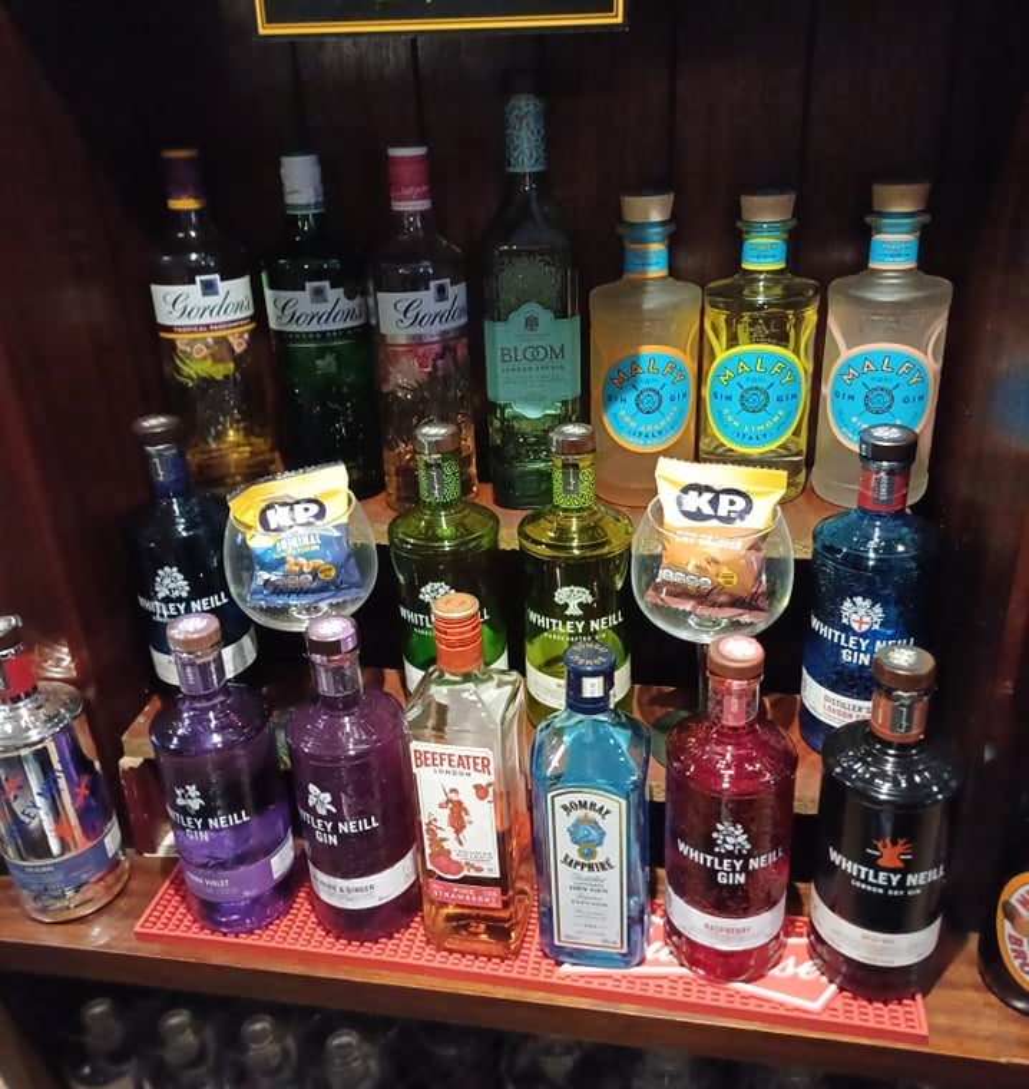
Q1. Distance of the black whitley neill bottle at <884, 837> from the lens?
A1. 105.0 cm

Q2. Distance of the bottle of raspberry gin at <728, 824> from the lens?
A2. 107.6 cm

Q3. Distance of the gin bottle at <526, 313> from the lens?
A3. 115.9 cm

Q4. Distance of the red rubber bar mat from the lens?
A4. 113.3 cm

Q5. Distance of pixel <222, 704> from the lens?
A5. 113.7 cm

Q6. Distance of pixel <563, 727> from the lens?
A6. 109.0 cm

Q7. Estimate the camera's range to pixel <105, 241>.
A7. 116.0 cm

